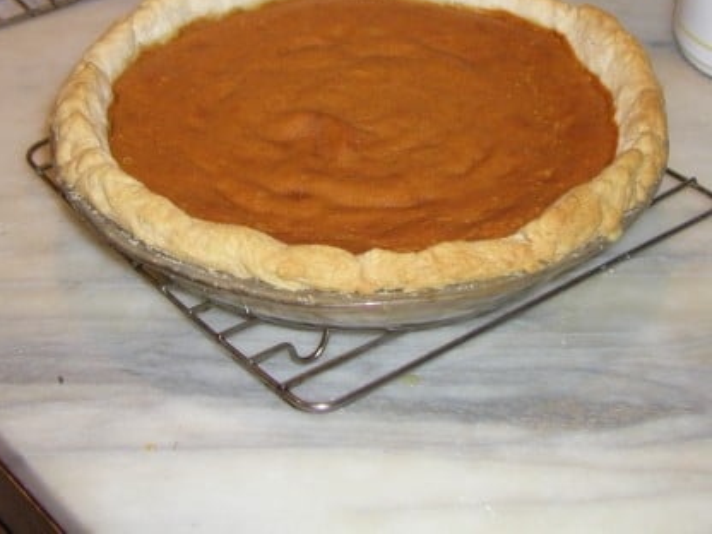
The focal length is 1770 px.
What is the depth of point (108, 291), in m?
0.73
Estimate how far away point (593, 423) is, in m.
0.66
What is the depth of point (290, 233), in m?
0.68
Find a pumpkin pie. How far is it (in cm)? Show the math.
Pixel: (365, 125)
Edge pixels: (52, 120), (663, 130)
Size in the image = √((663 - 52)² + (130 - 120)²) = 611 px
Actual size ≈ 25.6 cm
Depth = focal length × actual size / size in the image = 1770 × 25.6 / 611 = 74.2 cm
